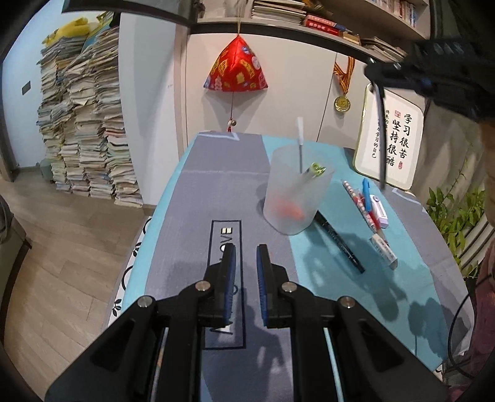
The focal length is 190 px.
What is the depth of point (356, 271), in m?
0.204
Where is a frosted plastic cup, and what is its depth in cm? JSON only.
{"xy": [297, 198], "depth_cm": 20.2}
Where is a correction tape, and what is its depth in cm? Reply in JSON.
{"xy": [379, 210], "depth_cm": 27.9}
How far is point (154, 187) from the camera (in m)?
0.791
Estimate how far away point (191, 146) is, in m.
0.402
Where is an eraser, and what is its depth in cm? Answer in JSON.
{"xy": [384, 247], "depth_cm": 22.3}
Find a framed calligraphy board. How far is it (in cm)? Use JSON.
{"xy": [393, 145], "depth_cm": 35.4}
